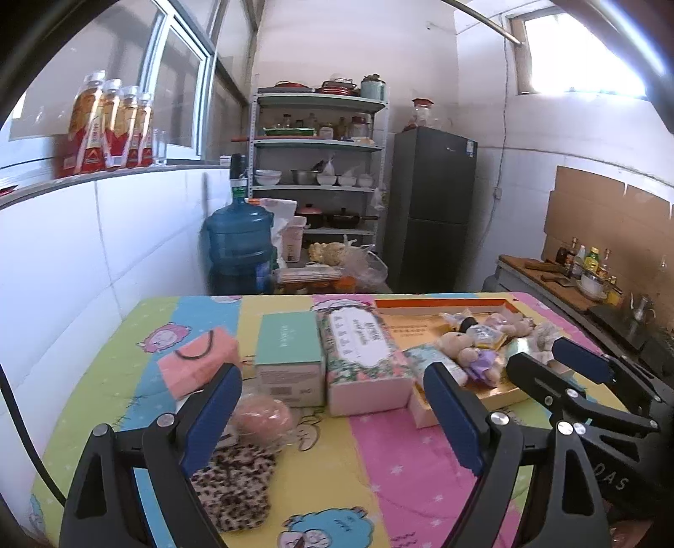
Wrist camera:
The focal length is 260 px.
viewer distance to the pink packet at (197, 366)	9.0 in
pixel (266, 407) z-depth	7.6 in
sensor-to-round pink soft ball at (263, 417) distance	7.4 in
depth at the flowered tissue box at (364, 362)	9.6 in
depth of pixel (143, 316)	14.9 in
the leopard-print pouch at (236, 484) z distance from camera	5.9 in
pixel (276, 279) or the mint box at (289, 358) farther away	Pixel (276, 279)
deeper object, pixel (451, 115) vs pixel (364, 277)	Pixel (451, 115)
